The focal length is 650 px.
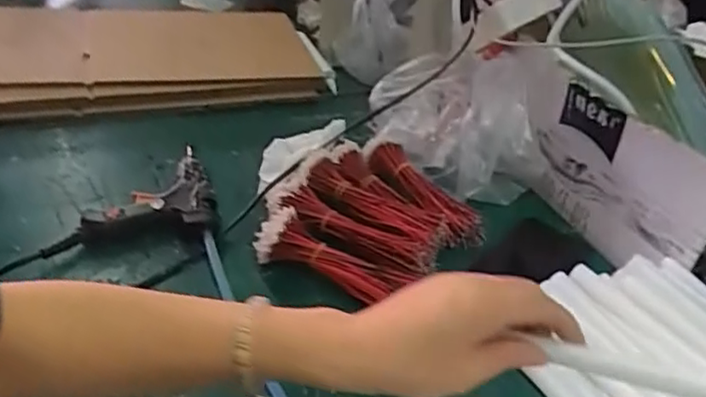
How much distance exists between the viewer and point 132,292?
36.9 cm

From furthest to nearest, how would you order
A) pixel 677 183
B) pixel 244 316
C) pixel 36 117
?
pixel 36 117, pixel 677 183, pixel 244 316

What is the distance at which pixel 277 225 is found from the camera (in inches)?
20.51

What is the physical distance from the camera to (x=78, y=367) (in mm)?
357

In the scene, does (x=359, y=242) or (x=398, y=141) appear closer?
(x=359, y=242)

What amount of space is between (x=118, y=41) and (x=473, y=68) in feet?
1.83

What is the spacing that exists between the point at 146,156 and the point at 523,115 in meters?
0.38

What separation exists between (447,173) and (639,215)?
0.18 metres

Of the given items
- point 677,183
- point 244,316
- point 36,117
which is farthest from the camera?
point 36,117

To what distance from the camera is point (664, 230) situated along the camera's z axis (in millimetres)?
540

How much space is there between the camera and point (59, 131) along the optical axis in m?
0.64

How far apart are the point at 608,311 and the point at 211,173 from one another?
391 millimetres

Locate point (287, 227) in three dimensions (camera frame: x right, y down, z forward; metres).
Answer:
(-0.053, 0.024, 0.531)

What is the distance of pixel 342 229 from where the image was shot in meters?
0.57

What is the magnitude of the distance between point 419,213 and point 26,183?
0.35 m

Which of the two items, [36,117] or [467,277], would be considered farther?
[36,117]

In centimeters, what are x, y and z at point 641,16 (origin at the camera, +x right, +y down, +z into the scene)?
(31.8, -20.1, 72.1)

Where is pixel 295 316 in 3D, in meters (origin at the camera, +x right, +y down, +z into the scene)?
(-0.032, 0.066, 0.365)

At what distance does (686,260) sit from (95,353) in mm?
448

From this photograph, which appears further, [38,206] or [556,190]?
[556,190]

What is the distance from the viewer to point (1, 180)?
0.58 metres

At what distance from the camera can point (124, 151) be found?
25.37 inches

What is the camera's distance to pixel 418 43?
926 millimetres
